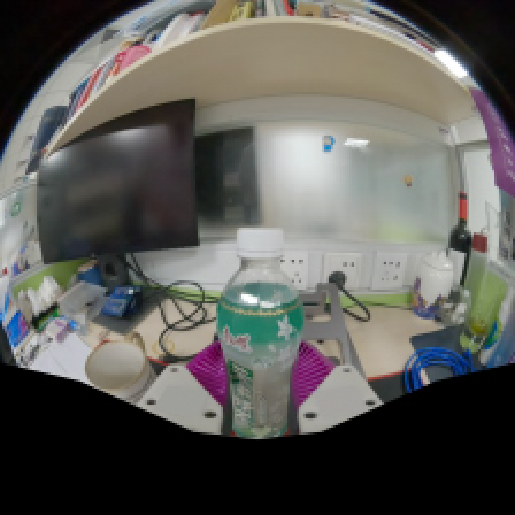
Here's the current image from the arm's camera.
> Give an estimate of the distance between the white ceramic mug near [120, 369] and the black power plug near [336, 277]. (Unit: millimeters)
I get 401 mm.
